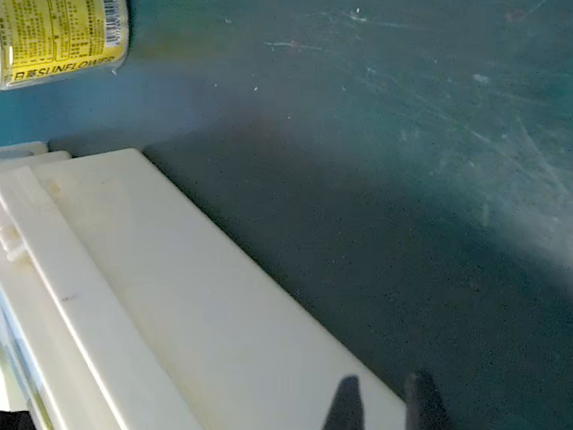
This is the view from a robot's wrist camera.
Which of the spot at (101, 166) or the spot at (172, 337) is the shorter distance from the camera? spot at (172, 337)
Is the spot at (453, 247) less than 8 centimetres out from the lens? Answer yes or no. no
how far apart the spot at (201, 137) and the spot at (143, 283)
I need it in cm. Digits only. 8.2
